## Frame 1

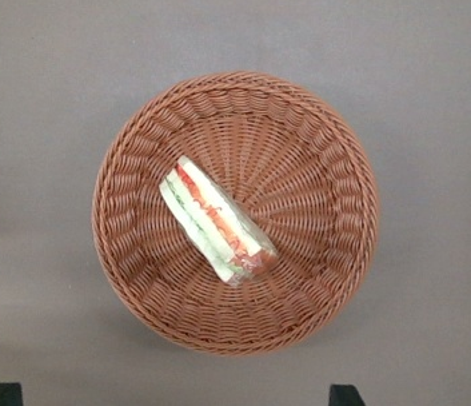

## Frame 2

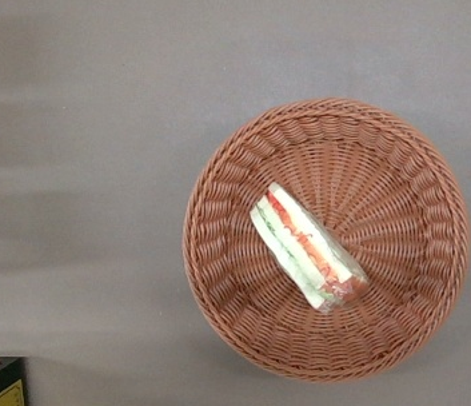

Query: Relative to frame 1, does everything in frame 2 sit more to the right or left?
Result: right
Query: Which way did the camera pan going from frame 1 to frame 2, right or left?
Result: left
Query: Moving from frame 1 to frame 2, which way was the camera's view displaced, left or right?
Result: left
